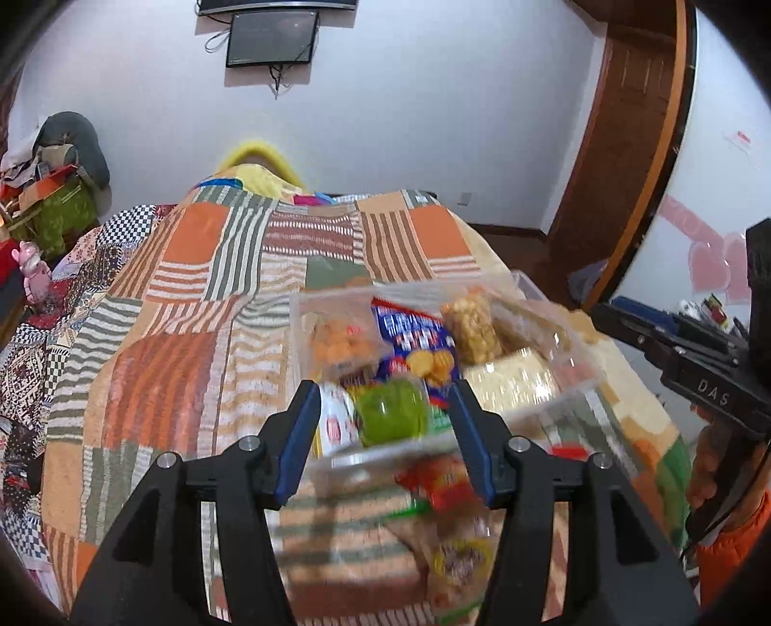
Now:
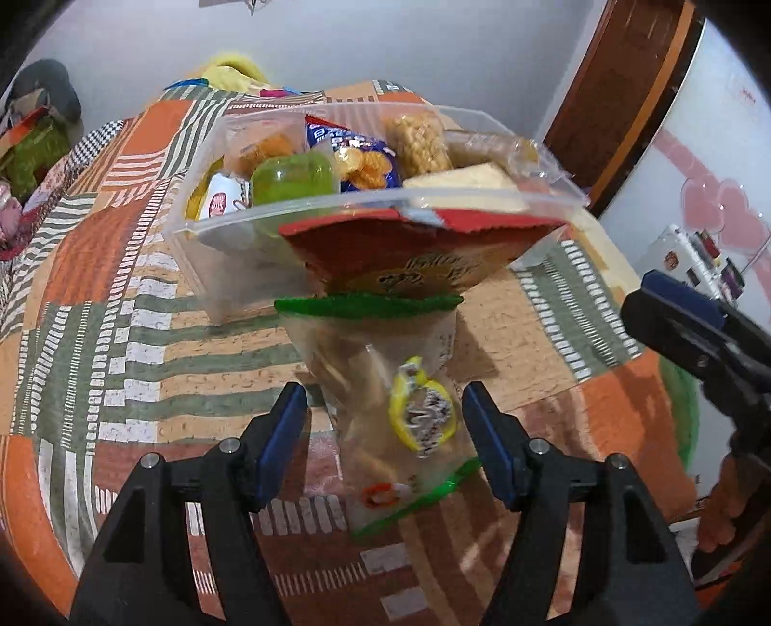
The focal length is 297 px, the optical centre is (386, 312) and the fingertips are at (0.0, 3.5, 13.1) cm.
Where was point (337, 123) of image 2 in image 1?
[400, 305]
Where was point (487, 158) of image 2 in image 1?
[529, 343]
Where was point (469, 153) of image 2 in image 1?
[514, 337]
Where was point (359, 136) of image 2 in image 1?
[425, 329]
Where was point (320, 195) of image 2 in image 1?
[419, 437]
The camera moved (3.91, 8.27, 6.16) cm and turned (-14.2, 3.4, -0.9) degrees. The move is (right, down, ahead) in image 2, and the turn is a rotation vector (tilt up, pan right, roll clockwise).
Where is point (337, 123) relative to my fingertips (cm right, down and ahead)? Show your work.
In image 1: (400, 305)
Lens distortion: too large to triangulate
Estimated depth ≈ 21.6 cm
Right of the camera ≈ -4.2 cm
Down from the camera ≈ -16.2 cm
From the fingertips = (right, down, depth) − fingertips = (-4.2, -16.2, 21.6) − (0.0, 3.5, 13.1) = (-4.2, -19.7, 8.5) cm
Between the fingers? no
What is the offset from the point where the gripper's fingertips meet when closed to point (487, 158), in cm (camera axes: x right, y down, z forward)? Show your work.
In image 1: (529, 343)
Lens distortion: too large to triangulate
Estimated depth ≈ 18.8 cm
Right of the camera ≈ 7.4 cm
Down from the camera ≈ -11.3 cm
From the fingertips = (right, down, depth) − fingertips = (7.4, -11.3, 18.8) − (0.0, 3.5, 13.1) = (7.4, -14.8, 5.7) cm
Between the fingers? no
